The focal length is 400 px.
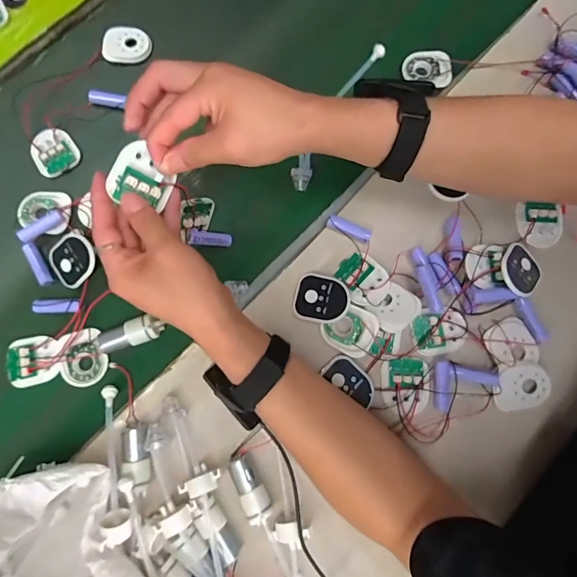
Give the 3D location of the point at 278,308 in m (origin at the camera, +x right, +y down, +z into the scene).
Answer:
(-0.011, 0.021, 0.429)

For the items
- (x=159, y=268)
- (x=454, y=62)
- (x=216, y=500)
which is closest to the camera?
(x=159, y=268)

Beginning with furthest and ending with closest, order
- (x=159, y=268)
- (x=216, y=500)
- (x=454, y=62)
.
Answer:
(x=454, y=62) → (x=216, y=500) → (x=159, y=268)

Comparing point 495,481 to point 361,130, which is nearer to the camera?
point 361,130

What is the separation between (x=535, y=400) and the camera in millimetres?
407

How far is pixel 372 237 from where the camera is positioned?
439 mm

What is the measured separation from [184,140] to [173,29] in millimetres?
531

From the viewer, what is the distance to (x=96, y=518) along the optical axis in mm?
351

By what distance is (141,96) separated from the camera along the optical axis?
1.041 ft

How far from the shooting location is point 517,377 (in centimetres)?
40.7

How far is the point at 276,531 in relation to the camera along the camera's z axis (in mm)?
378

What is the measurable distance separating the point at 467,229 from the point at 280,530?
0.361 meters

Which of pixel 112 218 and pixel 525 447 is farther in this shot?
pixel 525 447

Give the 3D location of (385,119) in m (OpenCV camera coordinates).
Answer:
(0.076, -0.132, 0.312)

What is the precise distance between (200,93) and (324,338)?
25.3 cm

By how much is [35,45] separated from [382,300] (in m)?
0.527

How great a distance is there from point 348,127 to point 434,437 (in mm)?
309

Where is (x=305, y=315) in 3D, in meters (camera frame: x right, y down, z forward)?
(0.018, 0.028, 0.416)

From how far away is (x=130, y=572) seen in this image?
0.342 meters

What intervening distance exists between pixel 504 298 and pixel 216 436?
33.0 cm

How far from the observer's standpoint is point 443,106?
0.327 m

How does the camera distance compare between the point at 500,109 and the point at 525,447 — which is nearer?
the point at 500,109

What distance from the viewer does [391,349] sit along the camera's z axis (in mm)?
414
